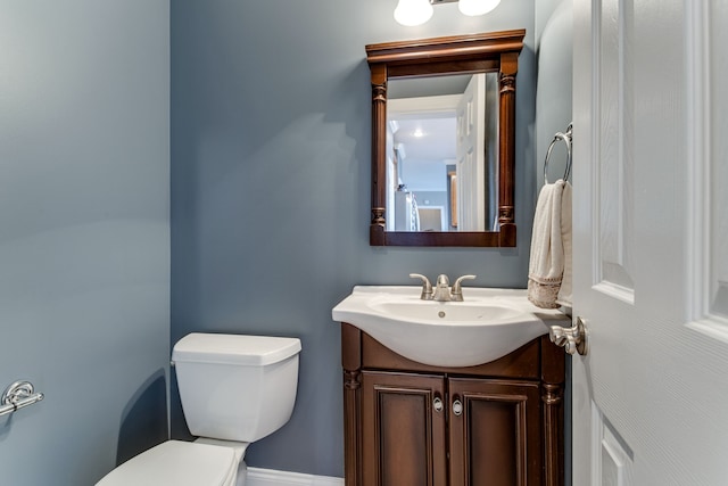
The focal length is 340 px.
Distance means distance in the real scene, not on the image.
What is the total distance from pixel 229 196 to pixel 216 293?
0.46 metres

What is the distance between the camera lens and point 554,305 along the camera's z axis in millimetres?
1059

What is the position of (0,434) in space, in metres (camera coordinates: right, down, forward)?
(-1.05, 0.55, 0.99)

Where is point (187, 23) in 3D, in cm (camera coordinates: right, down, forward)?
(-83, -104, 161)

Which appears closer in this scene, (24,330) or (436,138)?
(24,330)

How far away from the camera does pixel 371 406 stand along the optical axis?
3.72 ft

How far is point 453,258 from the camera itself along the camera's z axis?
144cm

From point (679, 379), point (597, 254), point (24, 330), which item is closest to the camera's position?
point (679, 379)

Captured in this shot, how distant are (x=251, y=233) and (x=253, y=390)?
2.21 feet

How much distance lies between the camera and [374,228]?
1.46 meters

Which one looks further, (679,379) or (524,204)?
(524,204)

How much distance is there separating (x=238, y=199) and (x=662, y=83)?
151 cm

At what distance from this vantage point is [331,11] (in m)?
1.50

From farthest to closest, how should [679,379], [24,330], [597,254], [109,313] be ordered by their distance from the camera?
1. [109,313]
2. [24,330]
3. [597,254]
4. [679,379]

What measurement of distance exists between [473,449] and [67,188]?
5.26ft

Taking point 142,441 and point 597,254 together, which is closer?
point 597,254

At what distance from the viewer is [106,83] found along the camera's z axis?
4.31ft

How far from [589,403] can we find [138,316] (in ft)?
5.31

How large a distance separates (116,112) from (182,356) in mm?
1001

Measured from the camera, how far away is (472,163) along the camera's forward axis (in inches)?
56.2

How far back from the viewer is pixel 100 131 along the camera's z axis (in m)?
1.29

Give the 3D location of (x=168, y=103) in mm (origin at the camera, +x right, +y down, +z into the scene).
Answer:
(-926, -664, 1620)

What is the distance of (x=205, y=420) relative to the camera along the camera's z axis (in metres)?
1.34
